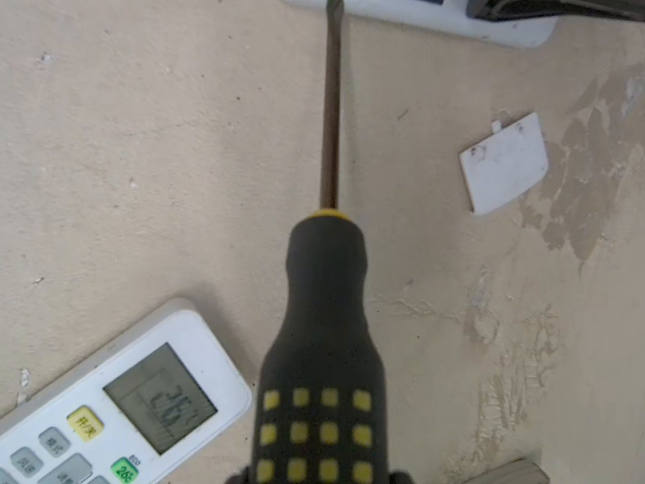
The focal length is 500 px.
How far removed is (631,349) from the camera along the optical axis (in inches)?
13.88

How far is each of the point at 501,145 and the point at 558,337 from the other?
13.3 centimetres

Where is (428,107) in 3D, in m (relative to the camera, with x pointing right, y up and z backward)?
(0.047, 0.057, -0.225)

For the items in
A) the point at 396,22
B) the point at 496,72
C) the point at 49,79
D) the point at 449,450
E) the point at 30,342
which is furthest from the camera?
the point at 449,450

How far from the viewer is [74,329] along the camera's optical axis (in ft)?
0.609

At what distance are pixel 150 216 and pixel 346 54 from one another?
97mm

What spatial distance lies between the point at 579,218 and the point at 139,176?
0.787 feet

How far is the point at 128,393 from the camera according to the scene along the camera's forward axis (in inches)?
7.31

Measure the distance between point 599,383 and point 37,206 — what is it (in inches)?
13.75

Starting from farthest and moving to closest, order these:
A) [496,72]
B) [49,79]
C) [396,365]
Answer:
[396,365] > [496,72] > [49,79]

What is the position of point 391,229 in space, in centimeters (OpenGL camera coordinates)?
(3.2, 0.6, -23.5)

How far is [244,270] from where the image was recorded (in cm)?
20.9

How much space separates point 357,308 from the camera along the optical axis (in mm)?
94

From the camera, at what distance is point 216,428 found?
0.673 feet

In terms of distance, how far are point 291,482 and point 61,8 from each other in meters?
0.151

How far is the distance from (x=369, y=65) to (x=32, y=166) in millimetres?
131

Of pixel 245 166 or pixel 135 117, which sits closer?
pixel 135 117

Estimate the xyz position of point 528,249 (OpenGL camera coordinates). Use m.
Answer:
(0.113, -0.003, -0.280)

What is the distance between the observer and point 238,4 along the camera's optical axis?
0.584 ft

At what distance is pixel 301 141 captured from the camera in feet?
0.667

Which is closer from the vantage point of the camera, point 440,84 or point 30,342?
point 30,342

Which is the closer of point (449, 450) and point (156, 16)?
point (156, 16)

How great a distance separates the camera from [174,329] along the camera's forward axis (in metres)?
0.186
